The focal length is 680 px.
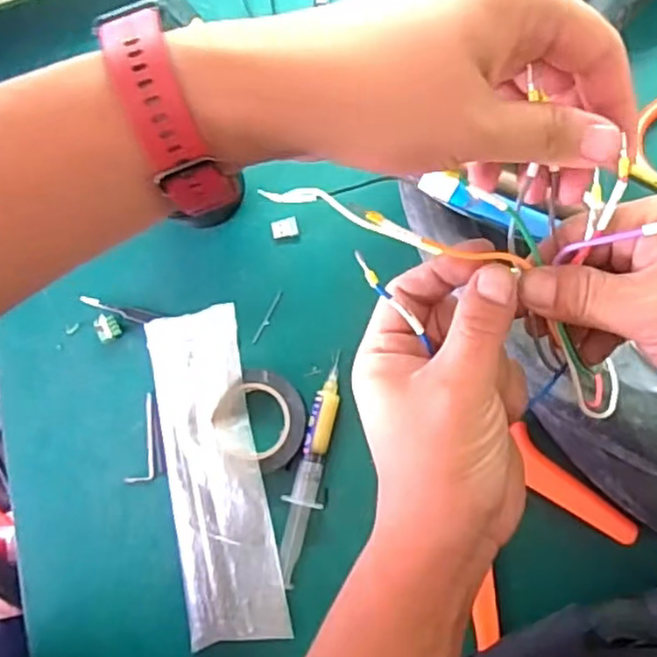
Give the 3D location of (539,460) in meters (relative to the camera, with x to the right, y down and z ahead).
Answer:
(0.139, 0.087, 0.447)

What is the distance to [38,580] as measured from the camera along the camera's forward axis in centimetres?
50.2

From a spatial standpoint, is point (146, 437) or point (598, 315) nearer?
point (598, 315)

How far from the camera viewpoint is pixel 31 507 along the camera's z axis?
0.51 meters

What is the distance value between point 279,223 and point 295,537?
0.22 meters

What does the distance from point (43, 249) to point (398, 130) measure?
0.421 feet

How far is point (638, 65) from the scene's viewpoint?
0.52 metres

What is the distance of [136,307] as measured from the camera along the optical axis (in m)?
0.52

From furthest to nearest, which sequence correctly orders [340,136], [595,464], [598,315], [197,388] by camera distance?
[197,388] → [595,464] → [598,315] → [340,136]

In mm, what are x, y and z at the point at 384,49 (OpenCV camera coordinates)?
(18, -91, 221)

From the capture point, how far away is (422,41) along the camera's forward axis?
0.22 m

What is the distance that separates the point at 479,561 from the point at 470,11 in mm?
211

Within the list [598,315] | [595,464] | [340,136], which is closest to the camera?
[340,136]

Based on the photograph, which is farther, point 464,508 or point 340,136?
point 464,508

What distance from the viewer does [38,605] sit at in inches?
19.63

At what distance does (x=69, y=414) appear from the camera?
1.694 feet

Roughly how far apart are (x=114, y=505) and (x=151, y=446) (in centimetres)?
4.9

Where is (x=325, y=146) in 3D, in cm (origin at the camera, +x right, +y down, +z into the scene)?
(-0.1, -6.0, 22.6)

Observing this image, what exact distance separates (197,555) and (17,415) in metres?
0.17

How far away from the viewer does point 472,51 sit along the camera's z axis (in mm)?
228

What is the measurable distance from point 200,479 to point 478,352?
0.28 meters

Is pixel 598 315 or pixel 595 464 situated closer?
pixel 598 315

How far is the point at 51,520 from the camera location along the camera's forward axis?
0.51m
